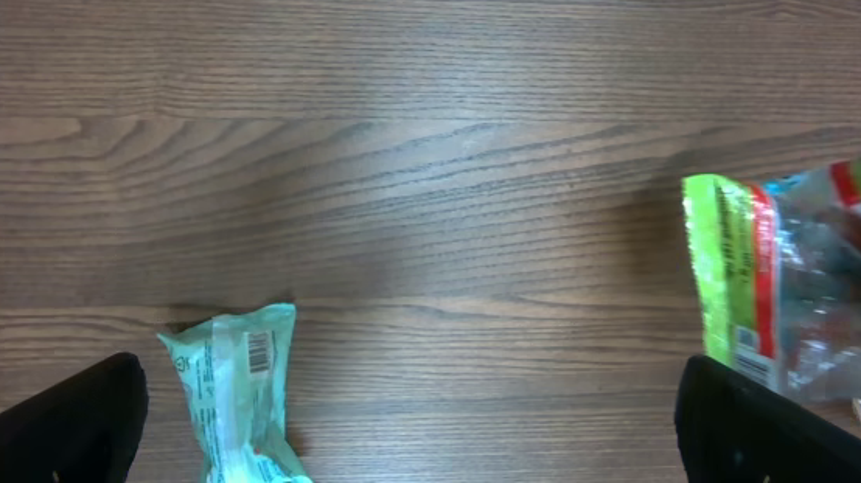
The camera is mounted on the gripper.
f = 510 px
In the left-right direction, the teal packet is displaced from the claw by 11 cm to the left.
